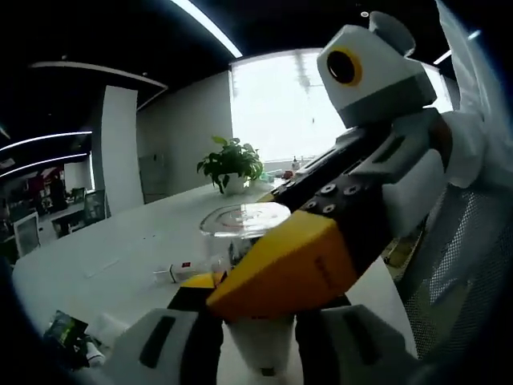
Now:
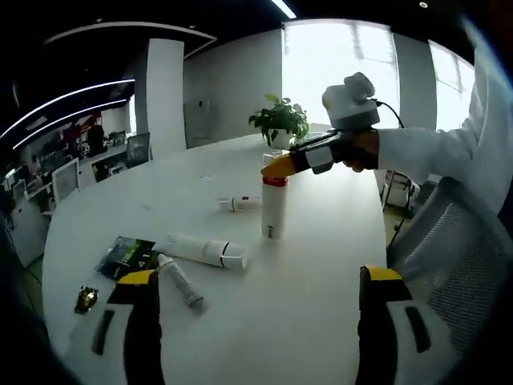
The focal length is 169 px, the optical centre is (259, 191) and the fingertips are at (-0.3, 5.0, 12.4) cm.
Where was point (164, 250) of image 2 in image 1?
[95, 336]
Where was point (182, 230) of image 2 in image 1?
[114, 310]
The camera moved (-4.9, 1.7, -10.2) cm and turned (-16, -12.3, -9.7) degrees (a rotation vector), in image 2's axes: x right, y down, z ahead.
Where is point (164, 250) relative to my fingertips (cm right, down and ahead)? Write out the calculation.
In image 1: (95, 336)
Lens distortion: too large to triangulate
Depth ~ 26.2 cm
Right of the camera ~ -17.6 cm
Down from the camera ~ 10.9 cm
From the fingertips = (right, down, depth) - fingertips = (-17.6, 10.9, 26.2) - (-0.3, 5.0, 12.4) = (-17.3, 5.9, 13.8) cm
Would the fingertips close on that exact spot? no
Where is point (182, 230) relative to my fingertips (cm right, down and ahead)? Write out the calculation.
In image 1: (114, 310)
Lens distortion: too large to triangulate
Depth ~ 32.9 cm
Right of the camera ~ -16.7 cm
Down from the camera ~ 8.3 cm
From the fingertips = (right, down, depth) - fingertips = (-16.7, 8.3, 32.9) - (-0.3, 5.0, 12.4) = (-16.4, 3.3, 20.5) cm
Would the fingertips close on that exact spot? no
